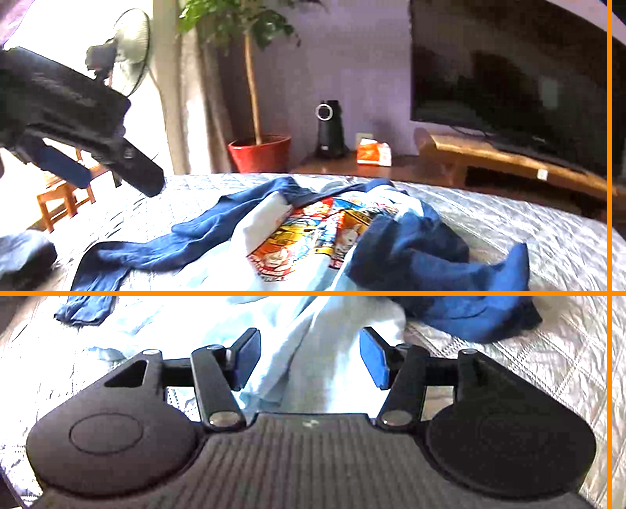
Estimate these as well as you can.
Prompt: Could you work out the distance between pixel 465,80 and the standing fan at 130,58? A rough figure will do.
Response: 1268 millimeters

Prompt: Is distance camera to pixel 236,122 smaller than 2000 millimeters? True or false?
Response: true

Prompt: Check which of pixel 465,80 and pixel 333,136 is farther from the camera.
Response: pixel 333,136

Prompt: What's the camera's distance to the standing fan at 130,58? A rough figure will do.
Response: 741 millimeters

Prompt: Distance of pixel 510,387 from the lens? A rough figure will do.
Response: 62 millimeters

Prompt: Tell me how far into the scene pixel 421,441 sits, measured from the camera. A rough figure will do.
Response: 51 millimeters

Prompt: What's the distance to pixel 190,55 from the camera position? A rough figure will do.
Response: 809 millimeters

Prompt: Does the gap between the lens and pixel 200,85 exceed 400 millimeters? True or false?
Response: true

